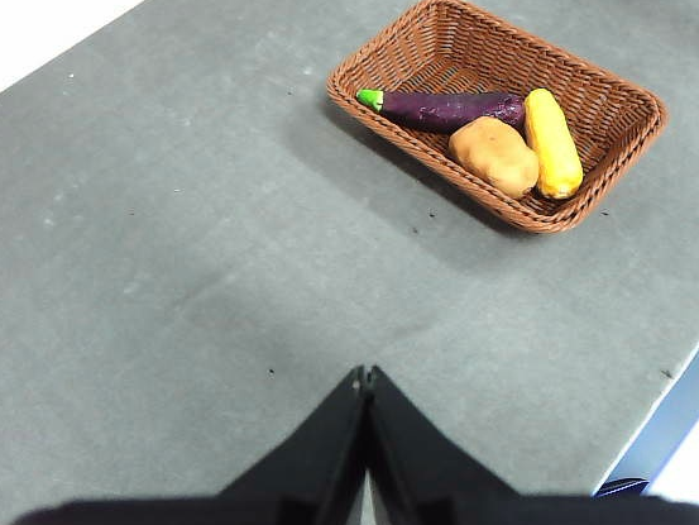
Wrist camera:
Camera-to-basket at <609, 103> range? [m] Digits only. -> 0.563
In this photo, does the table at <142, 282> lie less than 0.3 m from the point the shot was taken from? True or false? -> false
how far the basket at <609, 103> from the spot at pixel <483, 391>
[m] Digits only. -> 0.315
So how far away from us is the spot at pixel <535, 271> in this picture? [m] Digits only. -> 0.523
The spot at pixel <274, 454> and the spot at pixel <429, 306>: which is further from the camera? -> spot at pixel <429, 306>
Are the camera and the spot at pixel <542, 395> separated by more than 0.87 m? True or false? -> false
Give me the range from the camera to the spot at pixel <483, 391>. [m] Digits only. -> 0.471
